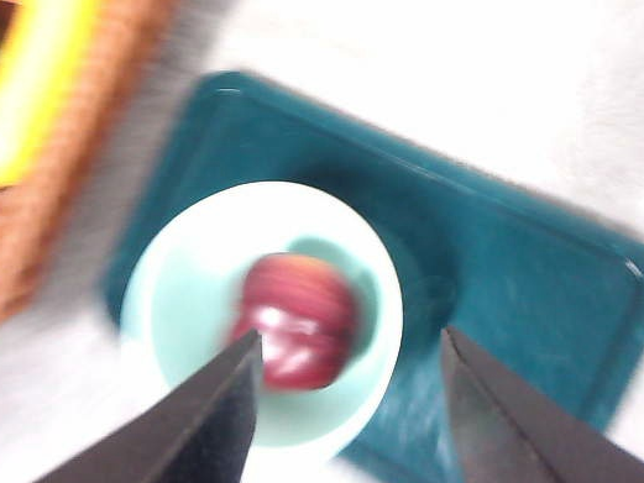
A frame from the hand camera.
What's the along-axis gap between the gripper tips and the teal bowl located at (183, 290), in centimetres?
~13.5 cm
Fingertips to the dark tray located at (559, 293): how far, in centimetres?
~17.8 cm
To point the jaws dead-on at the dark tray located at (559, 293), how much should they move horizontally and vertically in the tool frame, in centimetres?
right: 10.1 cm, down: 6.1 cm
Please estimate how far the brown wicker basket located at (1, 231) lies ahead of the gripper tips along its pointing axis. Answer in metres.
~0.145 m
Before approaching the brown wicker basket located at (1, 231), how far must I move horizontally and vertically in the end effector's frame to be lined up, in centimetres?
left: 16.8 cm, down: 3.3 cm
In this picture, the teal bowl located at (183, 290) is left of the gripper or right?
left
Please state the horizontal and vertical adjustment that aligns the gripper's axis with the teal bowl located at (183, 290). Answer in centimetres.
left: 8.1 cm, down: 6.1 cm
